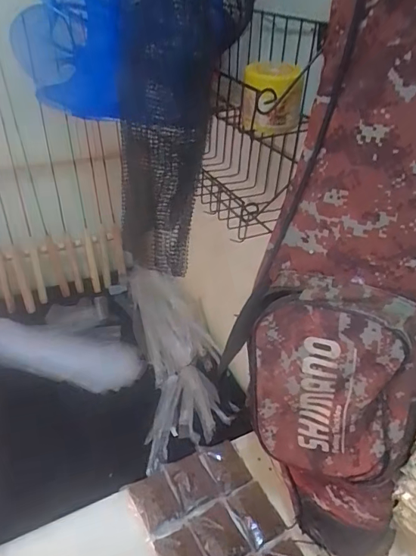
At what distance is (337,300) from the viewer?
1.252 ft

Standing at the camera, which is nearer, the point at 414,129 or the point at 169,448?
the point at 414,129

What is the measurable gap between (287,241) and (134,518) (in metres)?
0.526

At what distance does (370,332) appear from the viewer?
0.363 m

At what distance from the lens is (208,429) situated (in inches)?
30.76

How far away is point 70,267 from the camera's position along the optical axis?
1106mm

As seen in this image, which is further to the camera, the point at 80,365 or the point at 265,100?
the point at 80,365

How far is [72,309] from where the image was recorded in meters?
1.053

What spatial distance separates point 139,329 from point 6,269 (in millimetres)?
344

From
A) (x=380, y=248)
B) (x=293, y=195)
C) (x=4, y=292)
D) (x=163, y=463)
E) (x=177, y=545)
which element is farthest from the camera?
(x=4, y=292)

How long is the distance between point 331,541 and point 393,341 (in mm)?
347

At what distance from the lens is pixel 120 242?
1.108 metres

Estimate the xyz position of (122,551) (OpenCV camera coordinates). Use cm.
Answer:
(-12.8, 41.1, 64.4)

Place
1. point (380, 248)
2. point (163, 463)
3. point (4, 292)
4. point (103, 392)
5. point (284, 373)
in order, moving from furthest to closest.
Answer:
point (4, 292)
point (103, 392)
point (163, 463)
point (284, 373)
point (380, 248)

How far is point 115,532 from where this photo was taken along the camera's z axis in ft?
2.166

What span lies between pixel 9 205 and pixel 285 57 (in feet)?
2.435

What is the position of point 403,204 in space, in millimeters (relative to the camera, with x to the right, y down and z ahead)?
(150, -56, 328)

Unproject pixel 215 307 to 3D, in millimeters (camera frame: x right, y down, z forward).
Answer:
(17, 70, 1007)

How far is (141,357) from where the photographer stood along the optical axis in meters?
0.947

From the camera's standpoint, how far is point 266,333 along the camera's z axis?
42.1cm

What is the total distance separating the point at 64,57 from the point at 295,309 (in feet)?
2.031

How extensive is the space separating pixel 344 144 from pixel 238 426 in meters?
0.607

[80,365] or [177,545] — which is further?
[80,365]
